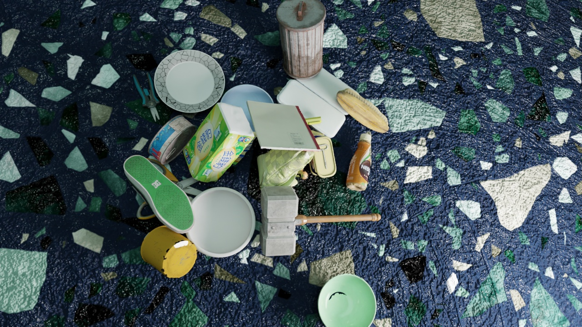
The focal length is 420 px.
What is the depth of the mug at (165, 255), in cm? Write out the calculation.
Opposite edges: (146, 235), (191, 268)
Real size across the view ≈ 13.5 cm
Size in pixels = √((191 - 146)² + (268 - 235)²) = 56 px
Distance = focal length × real size / size in pixels = 420 × 13.5 / 56 = 101.2 cm
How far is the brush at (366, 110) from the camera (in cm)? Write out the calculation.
Opposite edges: (337, 92), (388, 129)
Real size across the view ≈ 18.6 cm
Size in pixels = √((388 - 337)² + (129 - 92)²) = 63 px
Distance = focal length × real size / size in pixels = 420 × 18.6 / 63 = 124.0 cm
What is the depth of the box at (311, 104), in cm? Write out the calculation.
Opposite edges: (287, 81), (344, 122)
Real size across the view ≈ 20.8 cm
Size in pixels = √((344 - 287)² + (122 - 81)²) = 70 px
Distance = focal length × real size / size in pixels = 420 × 20.8 / 70 = 124.8 cm
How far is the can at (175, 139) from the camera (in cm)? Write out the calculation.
Opposite edges: (186, 119), (155, 159)
Real size across the view ≈ 13.0 cm
Size in pixels = √((186 - 155)² + (159 - 119)²) = 51 px
Distance = focal length × real size / size in pixels = 420 × 13.0 / 51 = 107.1 cm
